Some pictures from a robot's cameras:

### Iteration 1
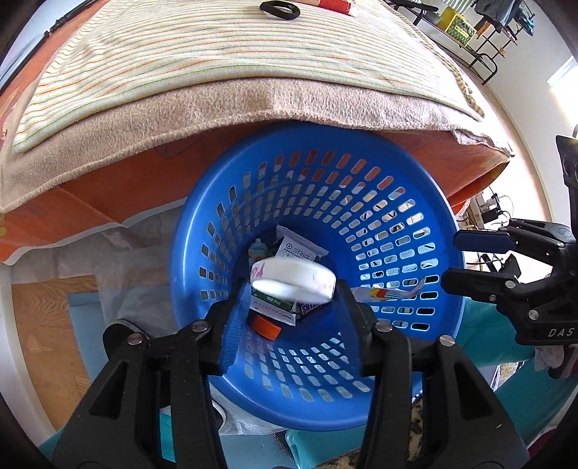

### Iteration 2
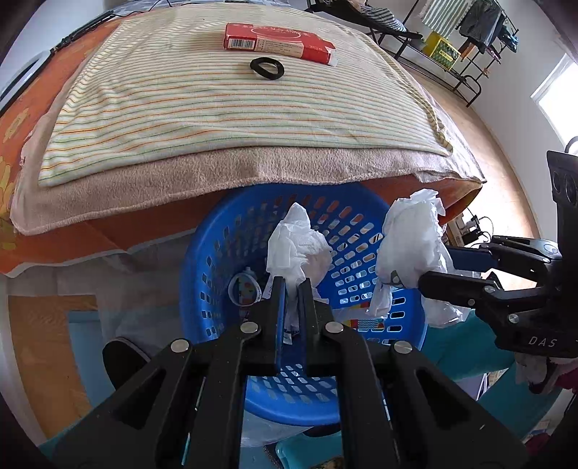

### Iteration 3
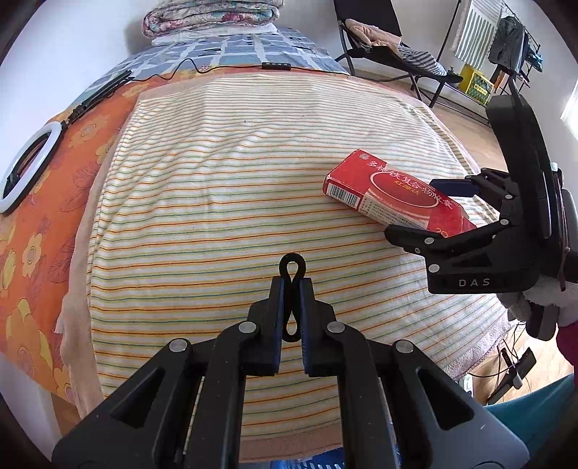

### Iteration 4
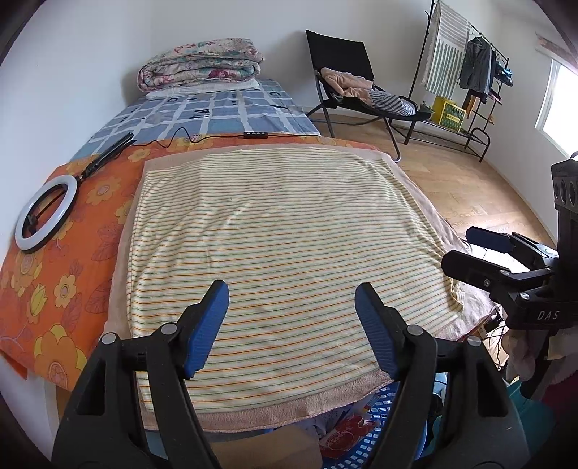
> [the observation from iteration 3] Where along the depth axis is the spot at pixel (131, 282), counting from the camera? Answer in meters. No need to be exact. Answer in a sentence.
The camera is 0.14 m from the spot at pixel (131, 282).
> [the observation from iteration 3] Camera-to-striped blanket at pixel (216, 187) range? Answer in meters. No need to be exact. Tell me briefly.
About 0.20 m from the camera.
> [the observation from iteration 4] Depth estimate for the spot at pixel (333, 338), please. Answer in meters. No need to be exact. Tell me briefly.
Roughly 0.24 m.
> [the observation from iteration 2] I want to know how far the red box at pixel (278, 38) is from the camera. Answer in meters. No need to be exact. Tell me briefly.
0.20 m.
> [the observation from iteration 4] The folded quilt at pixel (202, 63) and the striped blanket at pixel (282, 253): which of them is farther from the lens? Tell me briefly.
Farther: the folded quilt
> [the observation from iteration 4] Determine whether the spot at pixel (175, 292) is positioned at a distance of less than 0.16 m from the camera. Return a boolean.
false
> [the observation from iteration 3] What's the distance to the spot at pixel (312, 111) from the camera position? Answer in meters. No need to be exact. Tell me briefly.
Close to 0.29 m.
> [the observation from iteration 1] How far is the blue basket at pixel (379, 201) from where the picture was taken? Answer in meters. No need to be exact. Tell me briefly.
Somewhere near 0.25 m.
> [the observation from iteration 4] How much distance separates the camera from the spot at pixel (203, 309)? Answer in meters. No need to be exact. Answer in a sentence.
It's about 0.09 m away.
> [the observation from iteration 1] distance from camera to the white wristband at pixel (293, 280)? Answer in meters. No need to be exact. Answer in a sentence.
I'd say 0.11 m.
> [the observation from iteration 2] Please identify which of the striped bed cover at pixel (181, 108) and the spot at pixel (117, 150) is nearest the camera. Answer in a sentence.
The spot at pixel (117, 150) sits closer.
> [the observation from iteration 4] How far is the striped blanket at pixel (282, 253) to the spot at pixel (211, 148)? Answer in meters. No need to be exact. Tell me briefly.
About 0.33 m apart.
